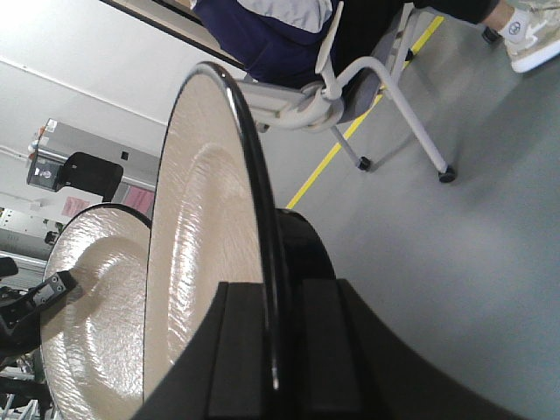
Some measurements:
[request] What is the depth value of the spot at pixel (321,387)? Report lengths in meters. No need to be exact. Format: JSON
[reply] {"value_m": 0.08}
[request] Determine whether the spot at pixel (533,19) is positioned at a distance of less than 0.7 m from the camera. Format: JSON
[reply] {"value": false}
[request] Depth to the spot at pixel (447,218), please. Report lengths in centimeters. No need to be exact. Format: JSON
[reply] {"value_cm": 140}
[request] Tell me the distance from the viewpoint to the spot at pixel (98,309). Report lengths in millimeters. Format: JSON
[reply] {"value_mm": 392}
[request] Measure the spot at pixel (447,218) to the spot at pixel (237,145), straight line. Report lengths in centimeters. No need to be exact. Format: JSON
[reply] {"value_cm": 135}
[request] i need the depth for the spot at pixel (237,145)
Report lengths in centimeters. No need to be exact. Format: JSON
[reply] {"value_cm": 18}
